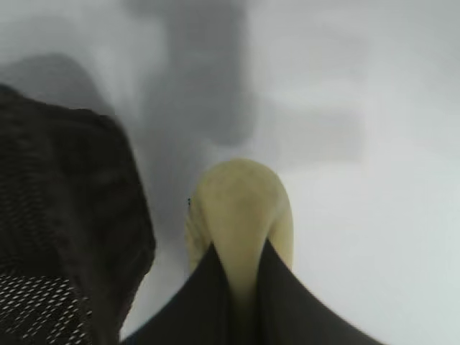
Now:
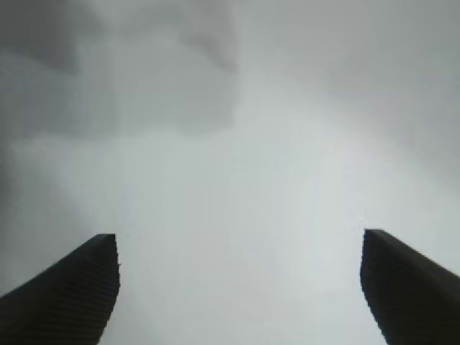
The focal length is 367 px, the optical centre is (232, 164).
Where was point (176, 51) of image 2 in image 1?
[147, 65]
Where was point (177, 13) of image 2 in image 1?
[143, 33]
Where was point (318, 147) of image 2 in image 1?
[279, 128]
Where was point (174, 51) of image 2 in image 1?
[146, 66]
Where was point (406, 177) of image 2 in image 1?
[368, 144]
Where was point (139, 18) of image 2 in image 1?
[116, 44]
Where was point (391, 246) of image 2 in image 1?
on the gripper
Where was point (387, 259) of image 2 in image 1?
on the gripper
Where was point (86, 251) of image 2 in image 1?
on the gripper
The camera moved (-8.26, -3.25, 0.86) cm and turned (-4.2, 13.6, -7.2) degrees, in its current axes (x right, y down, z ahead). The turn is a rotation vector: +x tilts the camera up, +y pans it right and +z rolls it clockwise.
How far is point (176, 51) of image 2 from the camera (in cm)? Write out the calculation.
In image 1: (147, 65)
Lens distortion: small
Without the rotation = (147, 65) rotated by (4.2, -13.6, 7.2) degrees = (62, 8)
Parallax in x = 62 - 176 = -114 px
Pixels from centre = 62 - 232 = -170 px
Depth = (focal length * move right - pixels from centre * move ahead) / parallax = (367 * (-8.26) - (-170) * 0.86) / (-114) = (-3031.42 - (-146.2)) / (-114) = -2885.22 / (-114) = 25.3 cm
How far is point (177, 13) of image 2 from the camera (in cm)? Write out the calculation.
In image 1: (143, 33)
Lens distortion: small
Without the rotation = (143, 33) rotated by (4.2, -13.6, 7.2) degrees = (61, -29)
Parallax in x = 61 - 177 = -116 px
Pixels from centre = 61 - 232 = -171 px
Depth = (focal length * move right - pixels from centre * move ahead) / parallax = (367 * (-8.26) - (-171) * 0.86) / (-116) = (-3031.42 - (-147.06)) / (-116) = -2884.36 / (-116) = 24.9 cm
